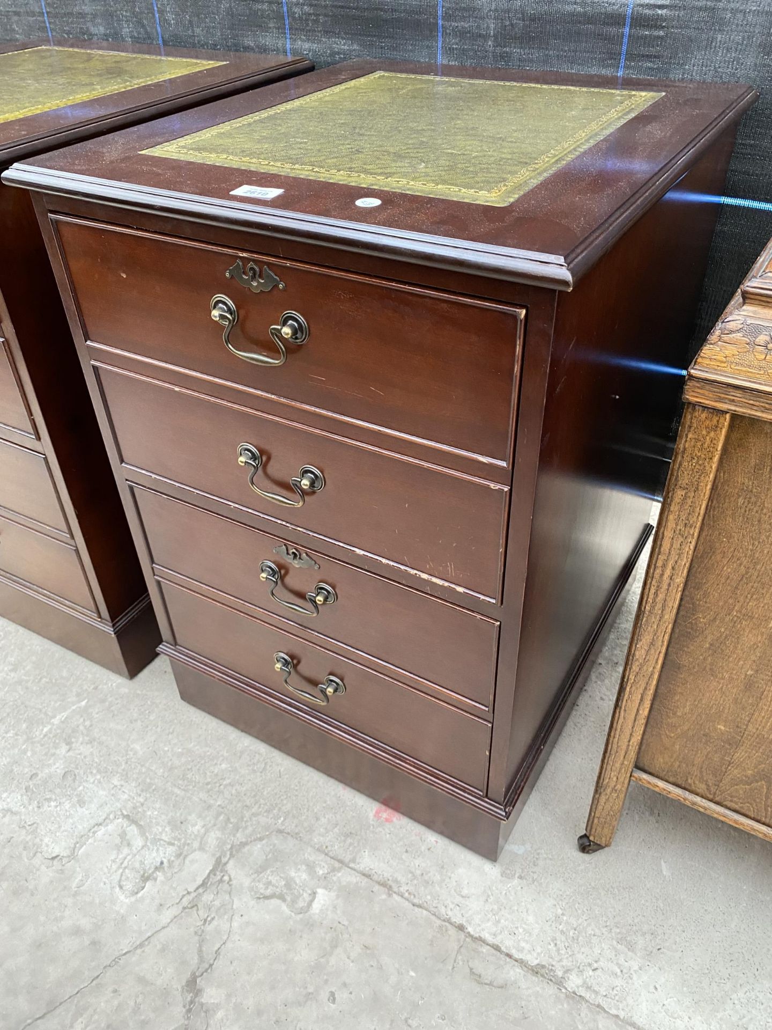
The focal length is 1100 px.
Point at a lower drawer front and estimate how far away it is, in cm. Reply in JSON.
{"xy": [347, 494], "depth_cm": 111.9}
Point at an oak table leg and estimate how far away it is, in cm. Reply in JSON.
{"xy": [656, 612], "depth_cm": 108.8}
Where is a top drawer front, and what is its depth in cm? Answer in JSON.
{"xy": [341, 352], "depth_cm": 101.7}
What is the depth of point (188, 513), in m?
1.29
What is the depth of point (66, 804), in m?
1.46
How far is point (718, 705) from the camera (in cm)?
113.7
